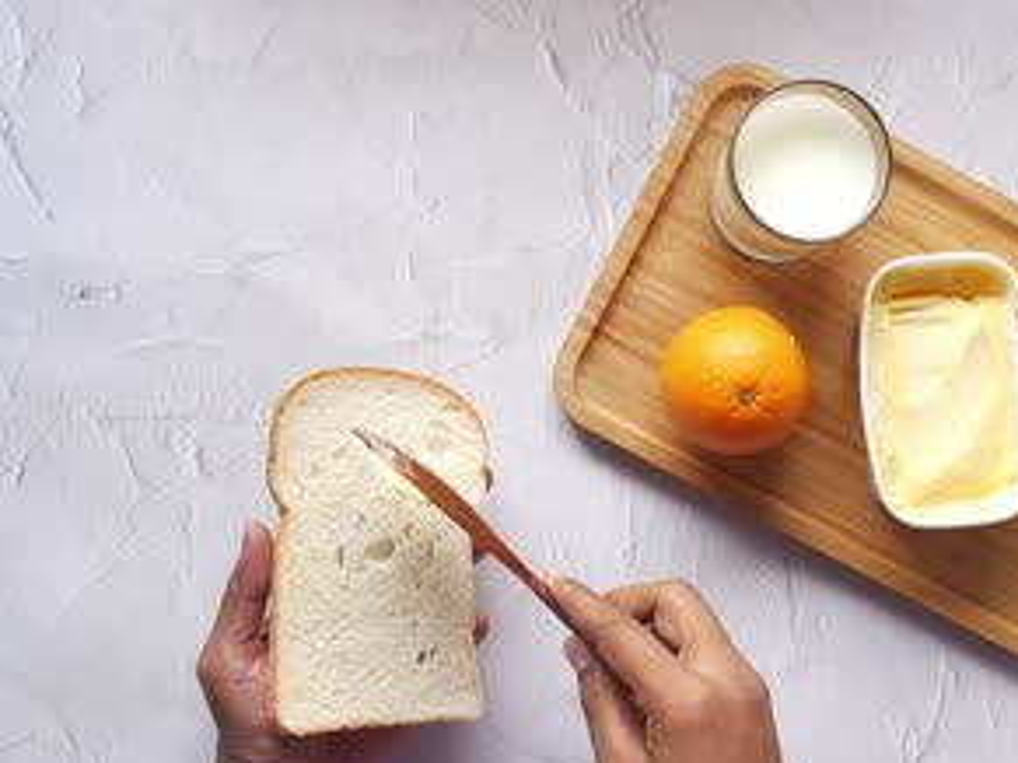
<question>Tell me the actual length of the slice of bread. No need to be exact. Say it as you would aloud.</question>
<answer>one hundred sixty-four millimetres</answer>
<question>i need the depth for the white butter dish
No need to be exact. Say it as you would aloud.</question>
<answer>one thousand forty-three millimetres</answer>
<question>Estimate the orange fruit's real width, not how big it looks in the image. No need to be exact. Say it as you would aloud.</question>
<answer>sixty-seven millimetres</answer>
